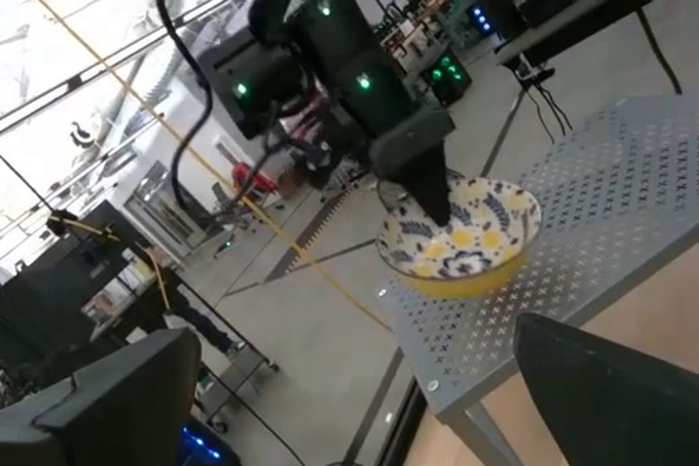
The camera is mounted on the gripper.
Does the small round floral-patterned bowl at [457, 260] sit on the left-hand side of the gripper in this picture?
no
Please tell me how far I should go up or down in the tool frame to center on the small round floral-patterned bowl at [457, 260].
7.3 centimeters down
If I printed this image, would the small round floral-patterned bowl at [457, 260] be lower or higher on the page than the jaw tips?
higher
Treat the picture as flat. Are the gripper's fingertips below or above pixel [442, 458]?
above
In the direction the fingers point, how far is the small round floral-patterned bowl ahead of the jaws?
24.1 centimeters
